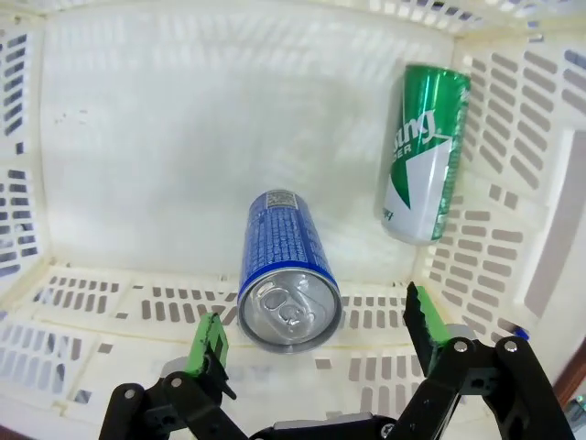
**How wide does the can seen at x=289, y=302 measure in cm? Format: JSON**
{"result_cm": 4.6}

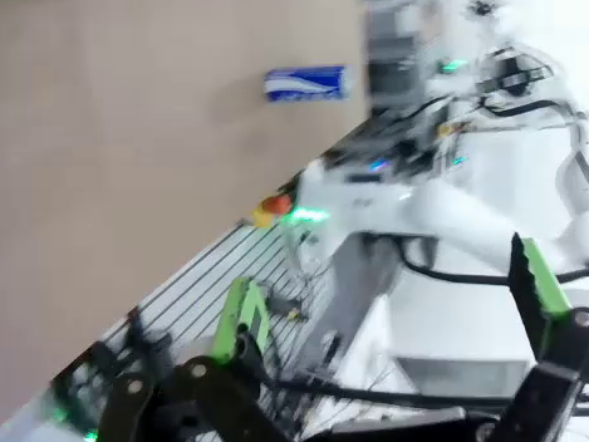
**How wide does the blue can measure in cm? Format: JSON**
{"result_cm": 4.8}

